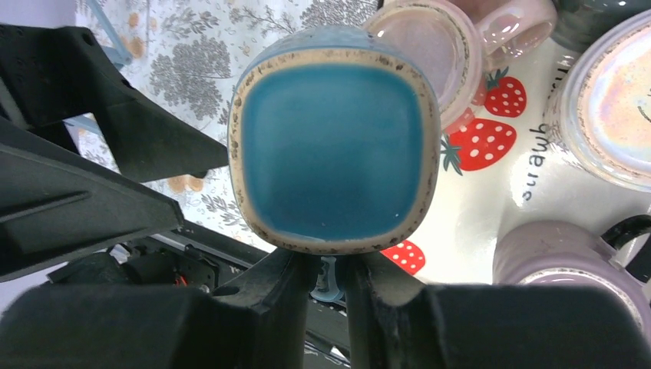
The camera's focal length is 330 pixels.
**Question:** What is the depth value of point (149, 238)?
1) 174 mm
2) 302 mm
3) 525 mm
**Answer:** 3) 525 mm

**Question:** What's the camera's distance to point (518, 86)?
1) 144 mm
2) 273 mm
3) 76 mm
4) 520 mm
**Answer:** 2) 273 mm

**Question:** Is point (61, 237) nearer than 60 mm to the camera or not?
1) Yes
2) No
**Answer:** 2) No

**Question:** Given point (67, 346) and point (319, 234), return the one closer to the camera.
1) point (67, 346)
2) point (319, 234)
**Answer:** 1) point (67, 346)

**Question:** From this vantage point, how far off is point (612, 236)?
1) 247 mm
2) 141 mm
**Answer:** 1) 247 mm

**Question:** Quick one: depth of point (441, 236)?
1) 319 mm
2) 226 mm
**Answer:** 1) 319 mm

